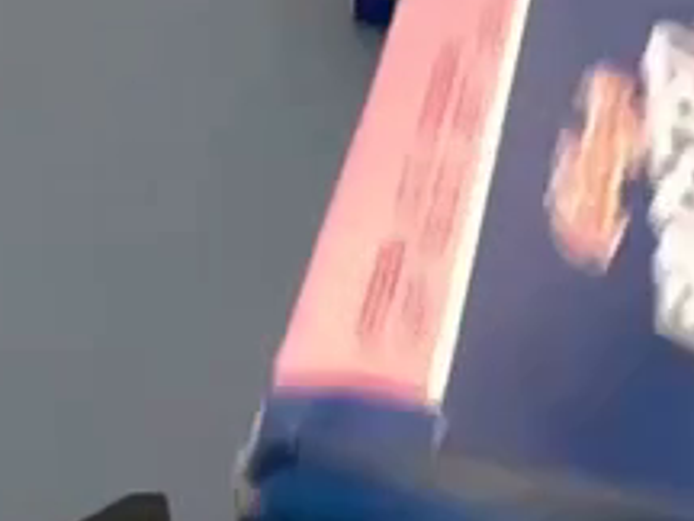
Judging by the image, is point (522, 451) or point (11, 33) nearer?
point (522, 451)

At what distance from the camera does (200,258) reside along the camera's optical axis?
0.770 ft

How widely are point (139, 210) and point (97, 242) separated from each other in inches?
0.51

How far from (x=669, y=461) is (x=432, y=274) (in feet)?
0.070

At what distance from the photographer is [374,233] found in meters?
0.080

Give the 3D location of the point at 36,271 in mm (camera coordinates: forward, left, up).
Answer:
(229, 67, -3)

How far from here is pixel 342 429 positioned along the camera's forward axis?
0.069 metres

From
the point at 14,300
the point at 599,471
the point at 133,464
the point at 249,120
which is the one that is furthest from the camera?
the point at 249,120

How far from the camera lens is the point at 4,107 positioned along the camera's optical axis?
26.0 cm

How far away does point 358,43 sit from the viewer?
283 millimetres

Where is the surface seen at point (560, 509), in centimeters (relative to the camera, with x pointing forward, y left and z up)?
(6.7, -1.4, -1.6)

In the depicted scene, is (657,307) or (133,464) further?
(133,464)

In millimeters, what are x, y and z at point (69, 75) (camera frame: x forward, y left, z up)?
(268, 70, 46)

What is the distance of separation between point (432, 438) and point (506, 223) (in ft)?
0.063

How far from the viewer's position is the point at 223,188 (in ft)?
0.815

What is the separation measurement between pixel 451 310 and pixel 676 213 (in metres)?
0.021

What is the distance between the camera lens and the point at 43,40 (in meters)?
0.276

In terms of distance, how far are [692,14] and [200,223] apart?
16.0 centimetres

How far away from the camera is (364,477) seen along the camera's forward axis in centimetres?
6.8

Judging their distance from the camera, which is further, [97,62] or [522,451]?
[97,62]

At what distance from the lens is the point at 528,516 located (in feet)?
0.219

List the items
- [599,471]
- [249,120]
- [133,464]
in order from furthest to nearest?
[249,120] > [133,464] > [599,471]

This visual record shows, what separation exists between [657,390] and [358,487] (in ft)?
0.072
